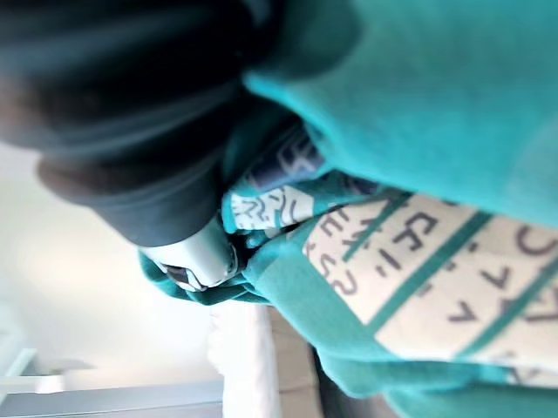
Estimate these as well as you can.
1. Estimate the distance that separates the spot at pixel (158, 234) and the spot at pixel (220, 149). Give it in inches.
1.3 inches
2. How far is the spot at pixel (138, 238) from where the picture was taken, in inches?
3.2 inches
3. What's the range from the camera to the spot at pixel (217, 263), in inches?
3.5 inches
